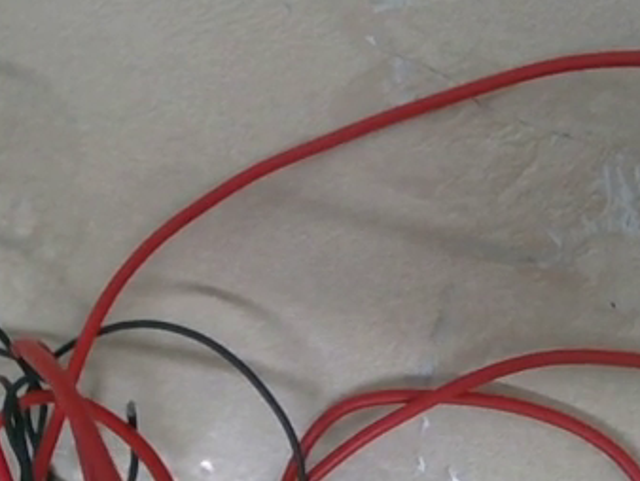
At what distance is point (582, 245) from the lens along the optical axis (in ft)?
0.52

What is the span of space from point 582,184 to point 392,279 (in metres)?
0.05

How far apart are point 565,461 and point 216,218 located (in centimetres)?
9.6

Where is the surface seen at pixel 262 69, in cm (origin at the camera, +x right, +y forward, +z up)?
(-1.3, 17.3, 3.9)

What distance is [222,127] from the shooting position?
175mm

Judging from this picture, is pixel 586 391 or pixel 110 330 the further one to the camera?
pixel 110 330

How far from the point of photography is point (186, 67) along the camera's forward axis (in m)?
0.18

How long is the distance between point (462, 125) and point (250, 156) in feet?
0.16

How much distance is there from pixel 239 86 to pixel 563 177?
0.247ft

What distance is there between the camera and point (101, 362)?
0.598ft

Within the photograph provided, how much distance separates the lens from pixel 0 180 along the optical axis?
187 mm

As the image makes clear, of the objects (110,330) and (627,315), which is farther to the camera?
(110,330)

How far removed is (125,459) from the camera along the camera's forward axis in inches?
7.09

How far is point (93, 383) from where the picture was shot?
7.20 inches

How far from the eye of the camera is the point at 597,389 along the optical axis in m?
0.16

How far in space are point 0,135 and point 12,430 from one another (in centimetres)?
7.3

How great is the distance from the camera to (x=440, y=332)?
0.542ft

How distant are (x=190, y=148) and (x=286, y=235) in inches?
1.22

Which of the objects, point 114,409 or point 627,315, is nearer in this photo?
point 627,315

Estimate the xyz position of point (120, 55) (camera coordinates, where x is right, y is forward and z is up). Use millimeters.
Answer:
(-47, 180, 44)

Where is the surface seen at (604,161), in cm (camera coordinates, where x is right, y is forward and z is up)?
(6.1, 15.8, 1.7)
